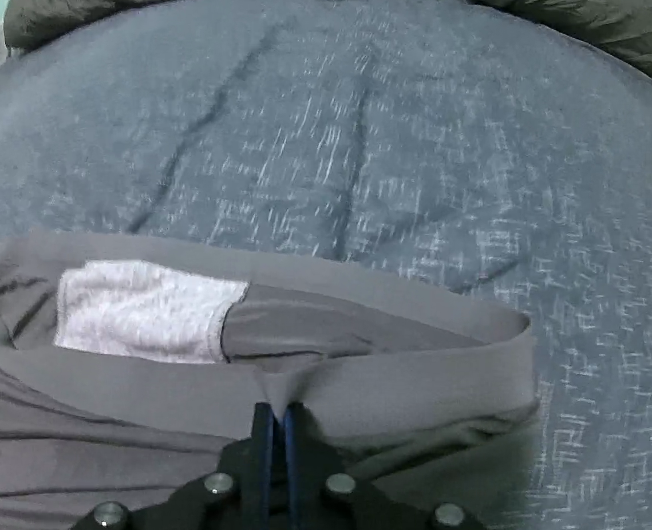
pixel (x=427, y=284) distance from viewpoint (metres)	0.148
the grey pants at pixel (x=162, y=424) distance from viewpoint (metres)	0.109
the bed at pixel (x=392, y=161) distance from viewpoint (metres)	0.195
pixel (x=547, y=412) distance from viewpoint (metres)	0.117
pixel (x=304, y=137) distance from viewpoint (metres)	0.207
